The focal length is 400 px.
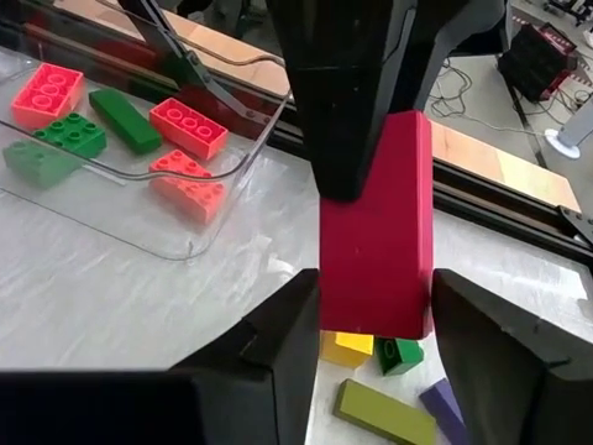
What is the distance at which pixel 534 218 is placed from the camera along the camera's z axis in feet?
1.653

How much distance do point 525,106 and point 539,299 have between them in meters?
3.168

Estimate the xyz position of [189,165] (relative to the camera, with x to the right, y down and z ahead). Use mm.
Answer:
(-90, -49, 348)

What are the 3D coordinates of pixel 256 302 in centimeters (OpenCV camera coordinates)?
(-3.0, 6.3, 31.8)

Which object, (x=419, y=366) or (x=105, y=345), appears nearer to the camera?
(x=105, y=345)

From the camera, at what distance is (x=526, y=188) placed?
554 mm

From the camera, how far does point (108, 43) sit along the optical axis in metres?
0.414

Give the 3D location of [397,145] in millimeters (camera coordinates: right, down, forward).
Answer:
(27, -21, 105)

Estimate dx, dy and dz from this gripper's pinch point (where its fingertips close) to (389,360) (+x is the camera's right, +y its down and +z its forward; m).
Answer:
(0.053, 0.088, 0.196)

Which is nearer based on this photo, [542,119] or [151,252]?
[151,252]

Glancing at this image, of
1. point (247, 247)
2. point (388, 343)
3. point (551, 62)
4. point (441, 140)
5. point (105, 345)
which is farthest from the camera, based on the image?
point (551, 62)

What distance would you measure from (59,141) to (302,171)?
216mm

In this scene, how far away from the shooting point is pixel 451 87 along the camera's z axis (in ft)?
9.124

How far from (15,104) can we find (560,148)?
10.554ft

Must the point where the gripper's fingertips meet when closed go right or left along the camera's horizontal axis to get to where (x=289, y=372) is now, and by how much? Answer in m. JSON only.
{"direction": "left", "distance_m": 0.021}

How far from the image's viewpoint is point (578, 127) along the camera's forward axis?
270.2 cm

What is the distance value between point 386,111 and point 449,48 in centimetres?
4.3

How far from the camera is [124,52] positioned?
0.414 m

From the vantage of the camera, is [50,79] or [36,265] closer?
[36,265]

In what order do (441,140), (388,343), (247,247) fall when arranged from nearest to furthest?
(388,343), (247,247), (441,140)

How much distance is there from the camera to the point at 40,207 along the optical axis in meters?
0.314

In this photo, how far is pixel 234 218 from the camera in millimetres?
363

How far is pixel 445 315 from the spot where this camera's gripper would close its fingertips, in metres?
0.023

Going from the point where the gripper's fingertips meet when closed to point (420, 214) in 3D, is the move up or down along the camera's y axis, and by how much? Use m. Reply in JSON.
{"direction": "up", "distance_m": 0.021}

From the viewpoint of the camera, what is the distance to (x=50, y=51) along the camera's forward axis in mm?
407

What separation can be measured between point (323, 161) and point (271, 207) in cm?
27.8

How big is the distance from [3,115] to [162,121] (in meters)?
0.126
